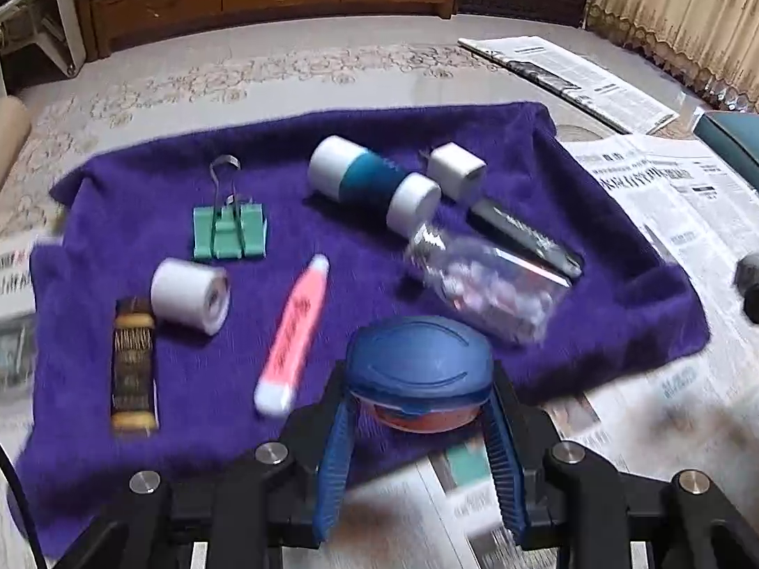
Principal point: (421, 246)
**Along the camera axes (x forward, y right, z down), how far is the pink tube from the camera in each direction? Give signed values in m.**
(0.185, -0.056, 0.033)

